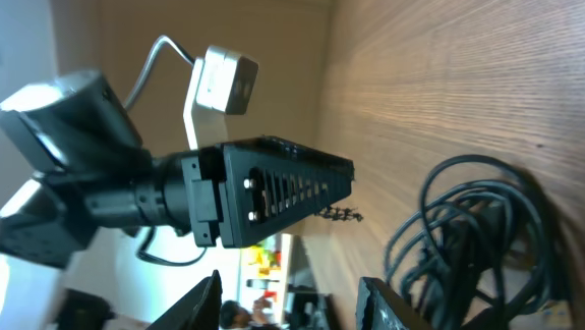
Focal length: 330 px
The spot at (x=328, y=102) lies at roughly 82 cm from the camera.
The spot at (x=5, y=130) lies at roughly 22 cm from the camera.
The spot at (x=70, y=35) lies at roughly 87 cm from the camera.
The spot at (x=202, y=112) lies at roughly 24 cm from the camera.
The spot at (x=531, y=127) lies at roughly 20 cm from the camera.
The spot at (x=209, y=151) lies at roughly 22 cm from the camera.
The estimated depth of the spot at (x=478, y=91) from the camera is 26 cm.
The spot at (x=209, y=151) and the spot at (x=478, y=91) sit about 21 cm from each other.
